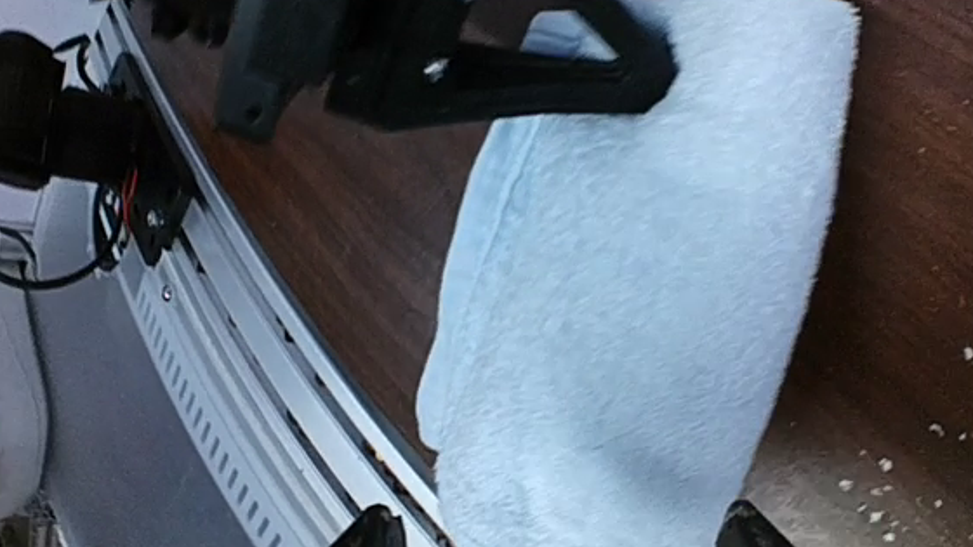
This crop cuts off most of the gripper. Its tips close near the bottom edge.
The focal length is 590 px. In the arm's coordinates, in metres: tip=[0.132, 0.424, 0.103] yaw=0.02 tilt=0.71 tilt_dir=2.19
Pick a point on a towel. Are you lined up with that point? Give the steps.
Towel: at (662, 311)
Spot straight below the gripper: (643, 470)
Error right in the picture ≈ 0.005 m
Error up in the picture ≈ 0.039 m
Picture right, in the arm's axes = (cos(yaw), sin(yaw)) = (cos(0.02), sin(0.02)) = (1.000, 0.020)
Picture up, in the arm's axes = (-sin(yaw), cos(yaw)) = (-0.020, 1.000)
Move = error right * picture right + error up * picture up = 0.005 * (1.000, 0.020) + 0.039 * (-0.020, 1.000) = (0.004, 0.039) m
Goal = tip + move = (0.132, 0.424) + (0.004, 0.039) = (0.136, 0.463) m
Distance to move = sqrt(0.004^2 + 0.039^2) = 0.039 m
Lined up (within 0.02 m)? 0.039 >= 0.02, so no
